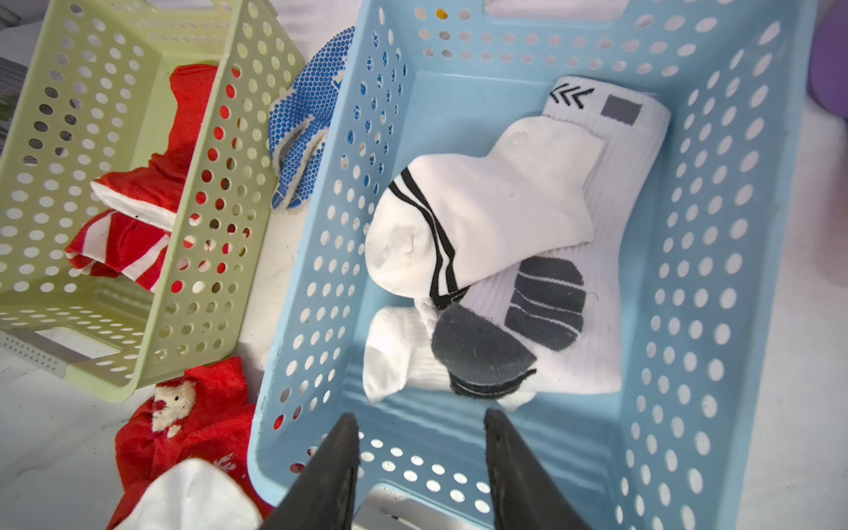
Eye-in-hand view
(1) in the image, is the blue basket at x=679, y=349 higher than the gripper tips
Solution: yes
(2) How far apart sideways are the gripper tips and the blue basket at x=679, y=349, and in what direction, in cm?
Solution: 13.3 cm to the right
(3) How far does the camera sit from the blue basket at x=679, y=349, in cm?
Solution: 15.3 cm
